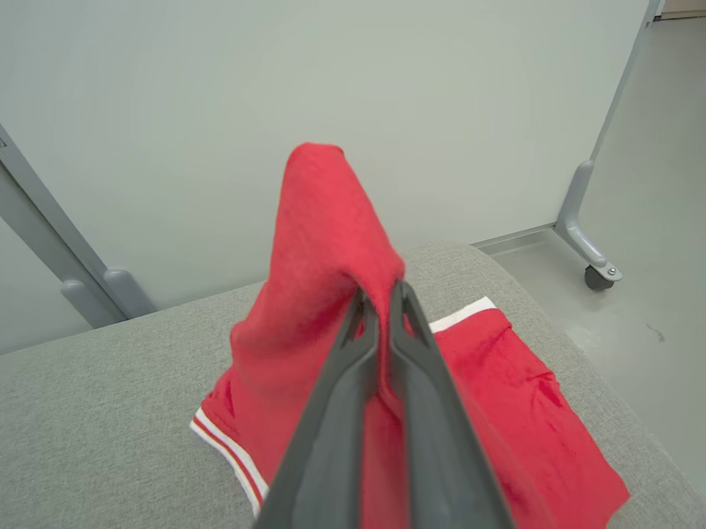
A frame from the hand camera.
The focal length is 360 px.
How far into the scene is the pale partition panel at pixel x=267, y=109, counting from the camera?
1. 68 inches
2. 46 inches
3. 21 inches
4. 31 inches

3. 21 inches

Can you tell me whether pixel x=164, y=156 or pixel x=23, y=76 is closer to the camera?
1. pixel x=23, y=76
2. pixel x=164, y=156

1. pixel x=23, y=76

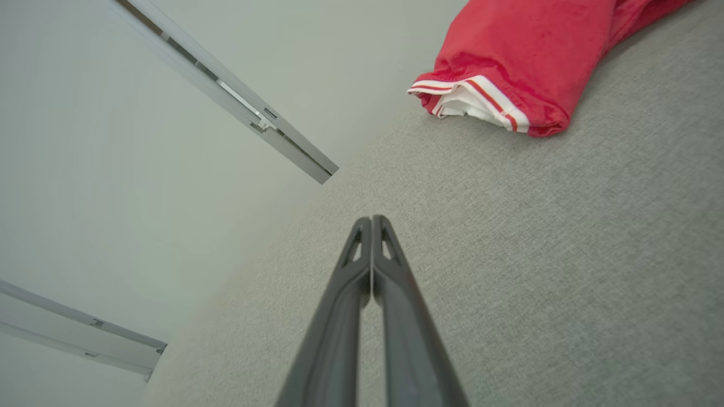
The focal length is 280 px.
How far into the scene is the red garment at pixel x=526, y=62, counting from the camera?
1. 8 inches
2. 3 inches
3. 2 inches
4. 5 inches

1. 8 inches

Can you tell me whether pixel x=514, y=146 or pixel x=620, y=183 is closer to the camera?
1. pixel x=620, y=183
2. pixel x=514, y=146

1. pixel x=620, y=183

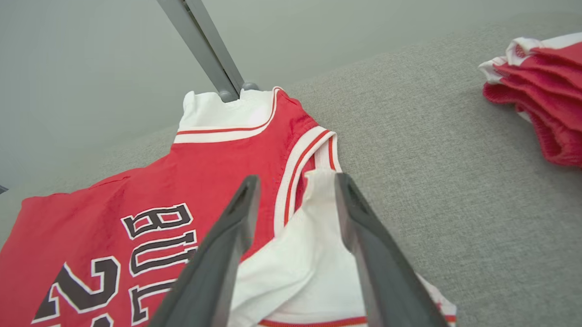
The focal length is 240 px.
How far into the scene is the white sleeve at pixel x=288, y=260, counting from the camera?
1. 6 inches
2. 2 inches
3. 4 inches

1. 6 inches

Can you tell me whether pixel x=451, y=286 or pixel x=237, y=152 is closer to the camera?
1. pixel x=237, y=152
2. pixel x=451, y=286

2. pixel x=451, y=286

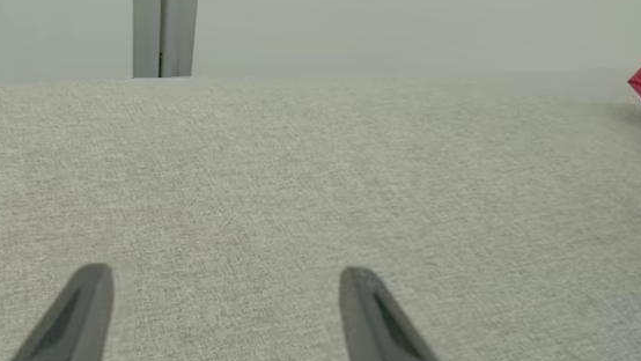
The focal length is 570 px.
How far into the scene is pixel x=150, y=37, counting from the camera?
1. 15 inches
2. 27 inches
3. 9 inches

2. 27 inches

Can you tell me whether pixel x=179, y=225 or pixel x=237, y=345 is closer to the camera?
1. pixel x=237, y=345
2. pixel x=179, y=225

1. pixel x=237, y=345

